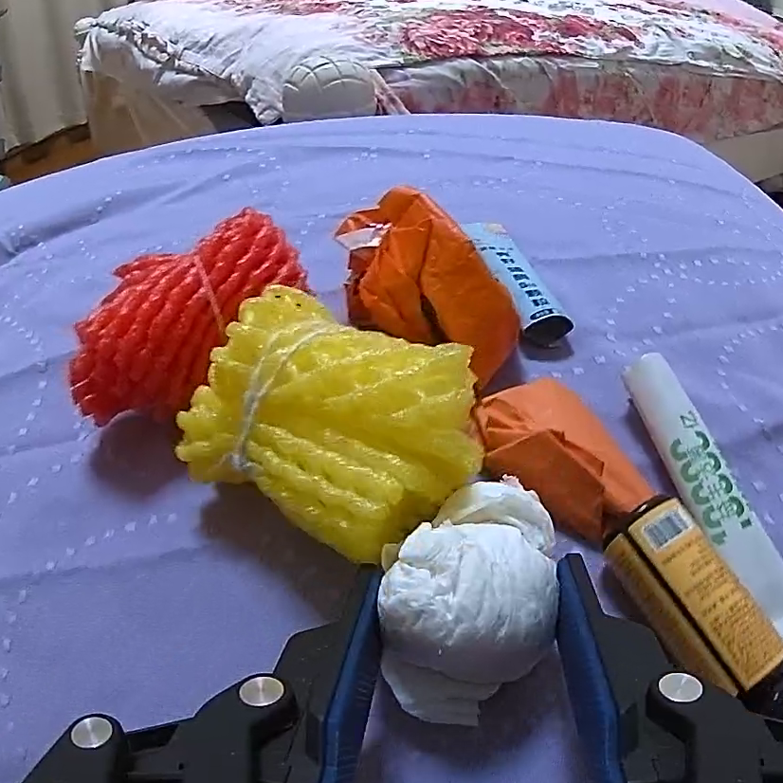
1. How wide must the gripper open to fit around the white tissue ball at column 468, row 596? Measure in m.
That'd be about 0.032 meters.
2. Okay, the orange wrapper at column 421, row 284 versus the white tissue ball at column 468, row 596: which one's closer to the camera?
Looks like the white tissue ball.
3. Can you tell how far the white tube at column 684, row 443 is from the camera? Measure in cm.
Approximately 15.7 centimeters.
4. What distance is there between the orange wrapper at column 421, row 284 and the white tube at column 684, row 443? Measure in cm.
I get 8.9 centimeters.
